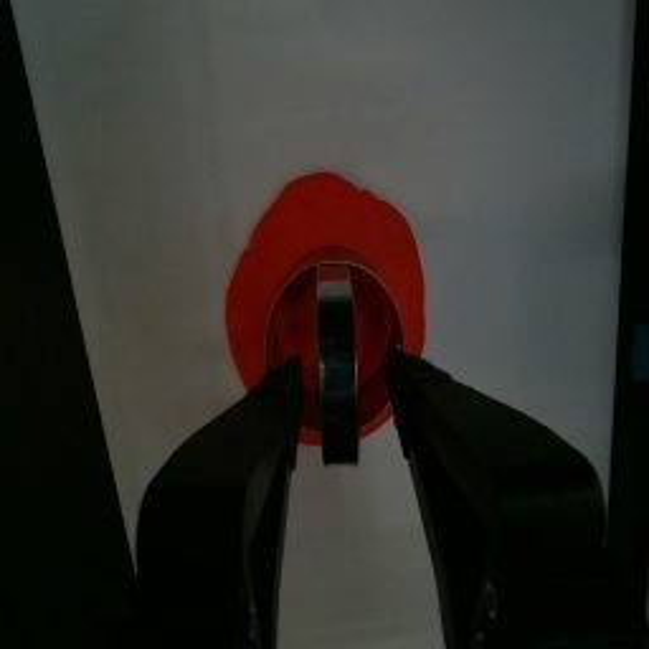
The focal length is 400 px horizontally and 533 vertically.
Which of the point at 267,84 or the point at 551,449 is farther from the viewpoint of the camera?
the point at 267,84

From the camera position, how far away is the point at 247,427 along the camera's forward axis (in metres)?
0.094

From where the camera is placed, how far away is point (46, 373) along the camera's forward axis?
0.632 ft

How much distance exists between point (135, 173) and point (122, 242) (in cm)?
2.4

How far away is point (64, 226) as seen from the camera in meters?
0.181

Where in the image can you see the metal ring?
[333,325]

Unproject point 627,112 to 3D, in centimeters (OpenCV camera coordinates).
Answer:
(13.7, -7.2, 17.8)

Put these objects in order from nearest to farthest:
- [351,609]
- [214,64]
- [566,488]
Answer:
1. [566,488]
2. [214,64]
3. [351,609]

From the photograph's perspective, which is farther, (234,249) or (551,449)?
(234,249)

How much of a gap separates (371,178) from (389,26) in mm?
48

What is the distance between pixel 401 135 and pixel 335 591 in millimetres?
179

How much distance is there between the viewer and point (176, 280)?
0.612ft

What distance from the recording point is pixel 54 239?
0.182 metres

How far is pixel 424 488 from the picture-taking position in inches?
4.50

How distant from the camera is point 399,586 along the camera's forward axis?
0.707 feet

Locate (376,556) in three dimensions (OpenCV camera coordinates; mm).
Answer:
(28, 93, 212)

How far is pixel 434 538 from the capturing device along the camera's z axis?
0.106 m

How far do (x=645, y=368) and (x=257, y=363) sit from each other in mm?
192
